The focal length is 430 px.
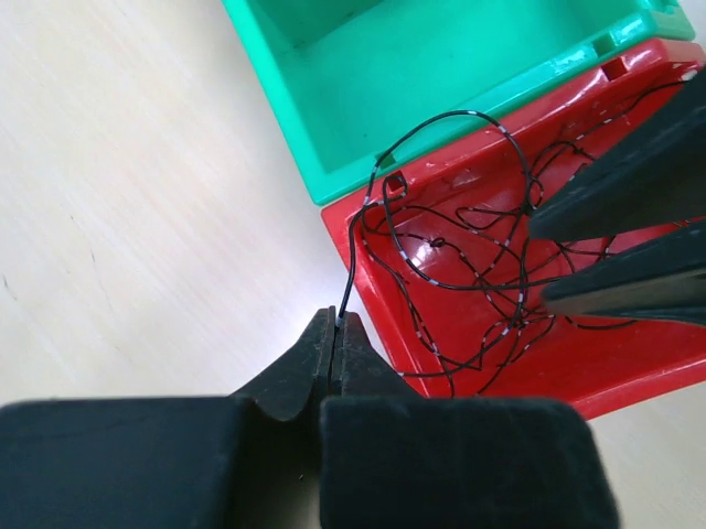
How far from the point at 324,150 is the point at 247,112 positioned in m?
0.100

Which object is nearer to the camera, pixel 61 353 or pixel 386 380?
pixel 386 380

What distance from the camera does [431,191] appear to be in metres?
0.193

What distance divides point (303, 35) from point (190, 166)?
0.351 feet

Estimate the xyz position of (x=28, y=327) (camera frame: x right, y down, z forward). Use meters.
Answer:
(-0.238, 0.041, 0.309)

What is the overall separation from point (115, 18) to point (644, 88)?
0.313m

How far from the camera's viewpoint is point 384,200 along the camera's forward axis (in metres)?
0.173

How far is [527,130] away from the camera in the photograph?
0.164m

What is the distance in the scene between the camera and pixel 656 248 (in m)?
0.083

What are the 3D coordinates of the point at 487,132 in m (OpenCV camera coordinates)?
(0.050, -0.053, 0.164)

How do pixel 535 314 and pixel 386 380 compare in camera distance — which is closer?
pixel 386 380

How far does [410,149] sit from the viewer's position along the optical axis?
16.9 centimetres

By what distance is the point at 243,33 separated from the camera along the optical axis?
18.0cm

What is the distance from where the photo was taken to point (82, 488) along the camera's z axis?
30 millimetres

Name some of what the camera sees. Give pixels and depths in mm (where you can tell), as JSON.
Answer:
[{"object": "dark wire", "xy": [351, 271]}, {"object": "red bin", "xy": [618, 376], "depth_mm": 165}, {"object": "green bin", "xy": [441, 66], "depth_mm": 239}]

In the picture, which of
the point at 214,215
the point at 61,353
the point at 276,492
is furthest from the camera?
the point at 61,353

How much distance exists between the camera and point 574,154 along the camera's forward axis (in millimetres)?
224

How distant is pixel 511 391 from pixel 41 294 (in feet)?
1.051
